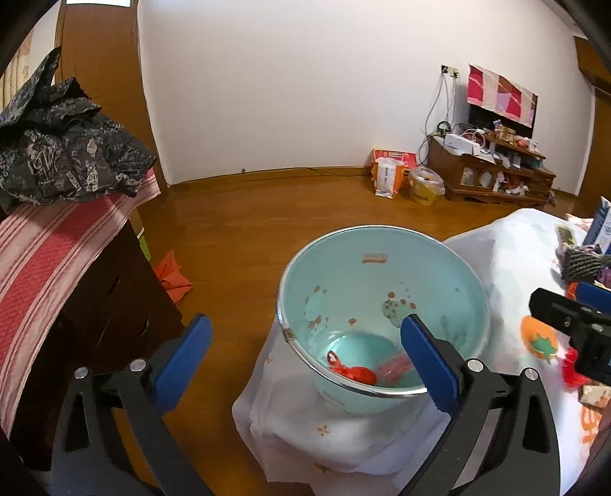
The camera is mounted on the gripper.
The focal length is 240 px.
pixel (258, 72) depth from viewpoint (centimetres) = 137.1
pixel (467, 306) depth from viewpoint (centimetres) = 22.0
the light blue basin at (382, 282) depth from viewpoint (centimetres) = 35.3
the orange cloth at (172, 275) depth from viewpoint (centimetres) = 103.0
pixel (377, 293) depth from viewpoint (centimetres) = 36.7
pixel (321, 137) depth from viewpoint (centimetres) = 174.8
